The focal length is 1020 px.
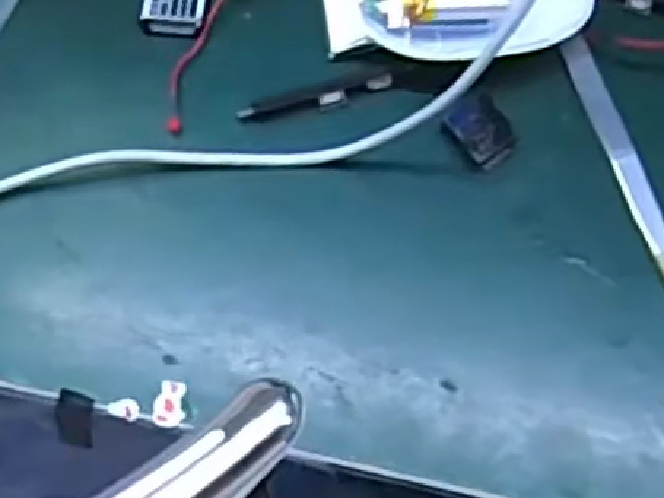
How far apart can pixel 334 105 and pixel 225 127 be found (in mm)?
40

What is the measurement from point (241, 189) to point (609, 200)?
13.0 centimetres

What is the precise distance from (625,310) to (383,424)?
0.092 metres

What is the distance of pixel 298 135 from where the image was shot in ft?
1.217

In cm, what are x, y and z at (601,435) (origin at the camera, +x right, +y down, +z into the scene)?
(8.9, 6.2, 33.4)

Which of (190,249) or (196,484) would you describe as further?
(190,249)

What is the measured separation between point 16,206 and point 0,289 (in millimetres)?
30

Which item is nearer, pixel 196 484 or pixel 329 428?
pixel 196 484

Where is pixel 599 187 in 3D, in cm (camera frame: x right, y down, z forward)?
(9.5, -2.2, 36.3)

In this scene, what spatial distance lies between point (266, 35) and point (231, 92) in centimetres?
2.6

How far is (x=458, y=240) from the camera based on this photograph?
14.11 inches

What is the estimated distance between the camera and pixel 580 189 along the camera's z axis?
364 millimetres

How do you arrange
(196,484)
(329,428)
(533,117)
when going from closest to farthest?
1. (196,484)
2. (329,428)
3. (533,117)

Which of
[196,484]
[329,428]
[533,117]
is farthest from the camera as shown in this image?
[533,117]

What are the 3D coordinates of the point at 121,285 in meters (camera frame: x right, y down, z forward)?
(-0.072, 0.013, 0.355)

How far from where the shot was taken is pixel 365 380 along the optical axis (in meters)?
0.342

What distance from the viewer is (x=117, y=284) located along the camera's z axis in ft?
1.165

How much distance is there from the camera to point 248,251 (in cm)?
35.7

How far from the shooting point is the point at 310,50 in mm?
382

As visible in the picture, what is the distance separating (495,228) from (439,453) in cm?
8.2

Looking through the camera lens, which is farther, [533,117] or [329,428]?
[533,117]

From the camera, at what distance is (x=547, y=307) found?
35.1cm

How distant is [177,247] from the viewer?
0.358m
